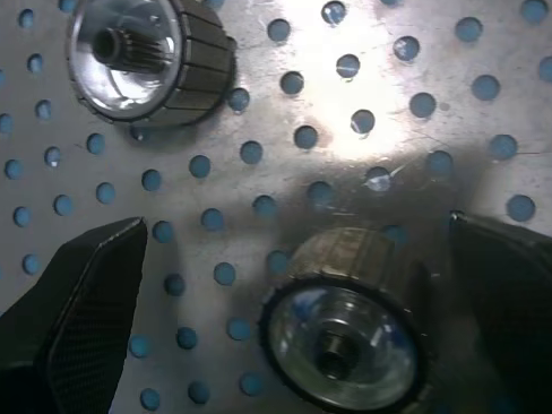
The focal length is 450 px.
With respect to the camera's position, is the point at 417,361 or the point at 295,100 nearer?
the point at 417,361

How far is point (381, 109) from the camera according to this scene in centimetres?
10.9

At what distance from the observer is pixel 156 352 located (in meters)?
0.122

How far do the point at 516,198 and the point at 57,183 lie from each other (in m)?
0.121

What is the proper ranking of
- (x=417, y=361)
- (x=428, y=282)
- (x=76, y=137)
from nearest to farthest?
(x=417, y=361)
(x=428, y=282)
(x=76, y=137)

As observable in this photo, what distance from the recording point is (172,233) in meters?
0.120

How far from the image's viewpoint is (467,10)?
0.104 metres

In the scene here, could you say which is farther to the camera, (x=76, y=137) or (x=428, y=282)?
(x=76, y=137)

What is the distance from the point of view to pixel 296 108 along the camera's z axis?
0.370ft

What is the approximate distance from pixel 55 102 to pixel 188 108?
0.162 feet

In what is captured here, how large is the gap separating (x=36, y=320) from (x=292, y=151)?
0.071 metres

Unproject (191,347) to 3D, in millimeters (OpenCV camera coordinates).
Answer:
(-23, 38, 120)

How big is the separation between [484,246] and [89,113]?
0.348 ft

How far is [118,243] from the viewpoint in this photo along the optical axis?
0.275 ft

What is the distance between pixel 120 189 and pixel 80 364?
0.215 feet

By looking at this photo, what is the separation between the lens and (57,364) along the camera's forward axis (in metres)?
0.059

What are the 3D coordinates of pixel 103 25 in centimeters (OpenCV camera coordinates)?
(-4.0, -4.2, 9.9)

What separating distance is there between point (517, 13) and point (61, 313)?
11.1cm

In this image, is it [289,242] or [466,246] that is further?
[289,242]

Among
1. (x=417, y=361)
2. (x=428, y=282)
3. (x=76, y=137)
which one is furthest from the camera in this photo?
(x=76, y=137)

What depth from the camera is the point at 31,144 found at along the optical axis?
12.9 centimetres

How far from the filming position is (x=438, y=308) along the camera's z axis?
0.347 feet

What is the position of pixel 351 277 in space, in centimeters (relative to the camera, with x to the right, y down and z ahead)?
(1.4, 1.3, 8.5)
